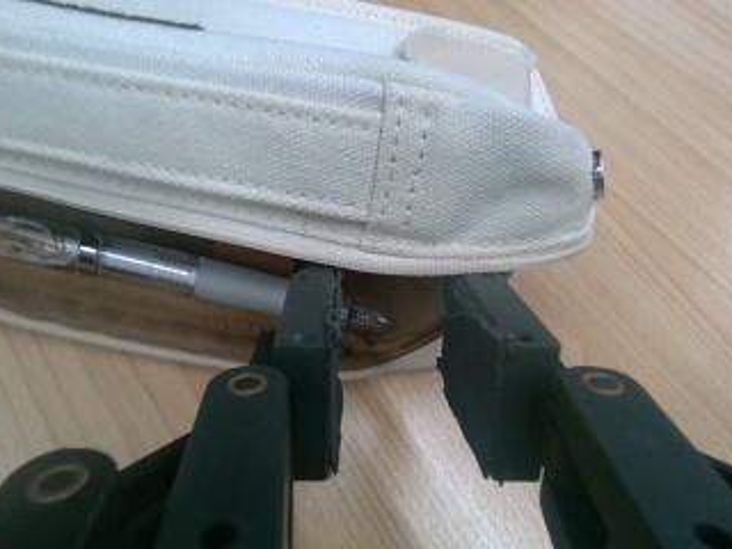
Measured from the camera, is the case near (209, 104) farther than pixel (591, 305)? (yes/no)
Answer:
No
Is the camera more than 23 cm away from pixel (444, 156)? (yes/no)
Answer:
No
